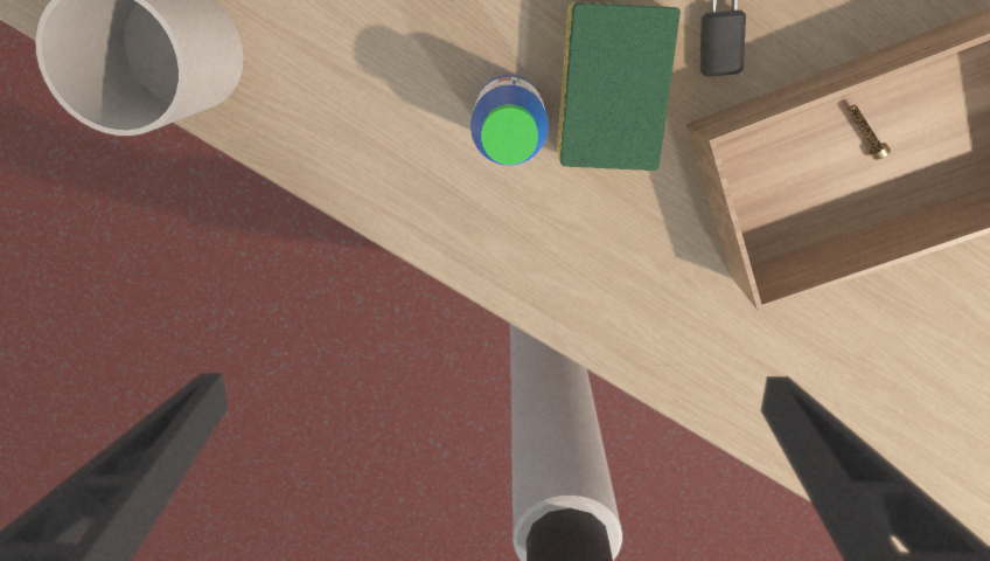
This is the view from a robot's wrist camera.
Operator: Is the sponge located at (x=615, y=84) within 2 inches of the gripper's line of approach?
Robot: No
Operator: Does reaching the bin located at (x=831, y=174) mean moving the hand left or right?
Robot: From the hand's current position, the bin located at (x=831, y=174) is to the right.
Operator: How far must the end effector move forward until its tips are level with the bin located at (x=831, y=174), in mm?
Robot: Looking down the gripper's axis, the fingertips are behind the bin located at (x=831, y=174) by 350 millimetres.
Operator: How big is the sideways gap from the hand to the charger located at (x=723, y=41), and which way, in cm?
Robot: To line the gripper up with the charger located at (x=723, y=41), it needs to move 13.3 centimetres to the right.
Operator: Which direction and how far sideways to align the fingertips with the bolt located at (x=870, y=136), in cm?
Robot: I need to move sideways to line up with the bolt located at (x=870, y=136), and the move is 23.6 centimetres to the right.
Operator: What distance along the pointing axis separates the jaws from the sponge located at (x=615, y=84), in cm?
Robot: The forward offset of the sponge located at (x=615, y=84) from the gripper's fingertips along the approach axis is 31.7 centimetres.
